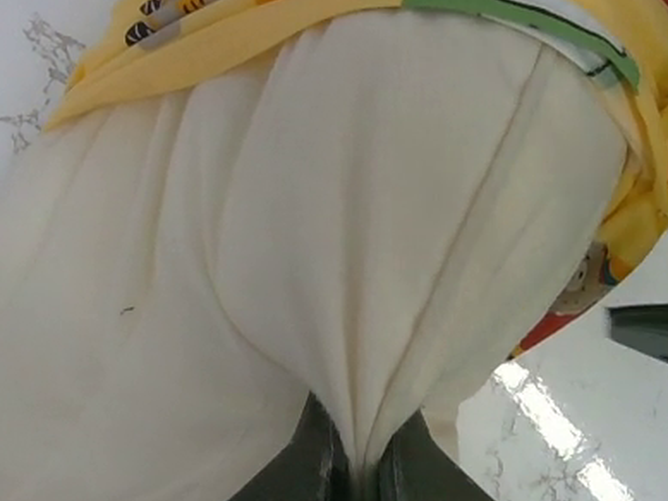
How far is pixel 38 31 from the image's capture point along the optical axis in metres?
0.34

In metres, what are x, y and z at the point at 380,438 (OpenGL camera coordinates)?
(0.007, -0.029, -0.102)

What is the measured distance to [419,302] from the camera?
11.0 centimetres

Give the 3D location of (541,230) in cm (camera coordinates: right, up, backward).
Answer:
(3.9, 0.4, -12.4)

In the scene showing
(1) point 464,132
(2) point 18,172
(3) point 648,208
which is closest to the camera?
(1) point 464,132

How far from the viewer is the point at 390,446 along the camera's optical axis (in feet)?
0.33

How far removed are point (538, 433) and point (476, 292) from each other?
258 millimetres

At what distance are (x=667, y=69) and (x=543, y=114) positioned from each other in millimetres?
38

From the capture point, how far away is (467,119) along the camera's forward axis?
0.12 metres

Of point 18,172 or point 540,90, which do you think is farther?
point 18,172

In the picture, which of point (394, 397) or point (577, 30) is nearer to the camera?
point (394, 397)

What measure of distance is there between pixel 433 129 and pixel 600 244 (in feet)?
0.21

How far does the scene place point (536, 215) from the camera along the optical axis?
0.12 meters

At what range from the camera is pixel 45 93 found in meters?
0.34

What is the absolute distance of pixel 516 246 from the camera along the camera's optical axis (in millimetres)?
121

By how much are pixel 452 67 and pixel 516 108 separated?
0.01m

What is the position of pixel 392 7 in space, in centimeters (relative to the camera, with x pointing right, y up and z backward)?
(1.2, 4.8, -13.7)

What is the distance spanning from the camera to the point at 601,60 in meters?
0.13

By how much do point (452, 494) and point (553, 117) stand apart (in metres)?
0.07

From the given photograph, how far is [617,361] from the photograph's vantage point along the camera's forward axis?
35.2 centimetres

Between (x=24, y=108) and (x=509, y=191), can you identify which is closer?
(x=509, y=191)

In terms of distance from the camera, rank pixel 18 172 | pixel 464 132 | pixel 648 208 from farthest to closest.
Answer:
pixel 18 172 > pixel 648 208 > pixel 464 132

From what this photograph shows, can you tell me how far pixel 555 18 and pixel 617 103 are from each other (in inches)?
0.81
